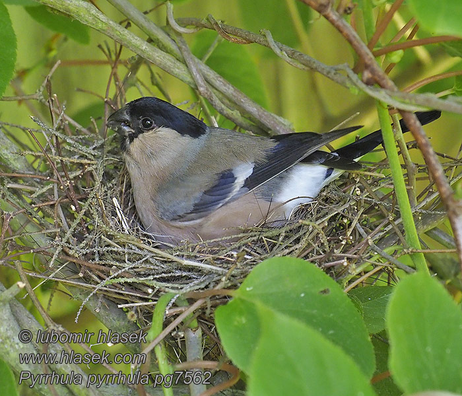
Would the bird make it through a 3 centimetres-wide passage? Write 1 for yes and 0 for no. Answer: 0
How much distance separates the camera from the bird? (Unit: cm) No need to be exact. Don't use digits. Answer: Thirty-six centimetres
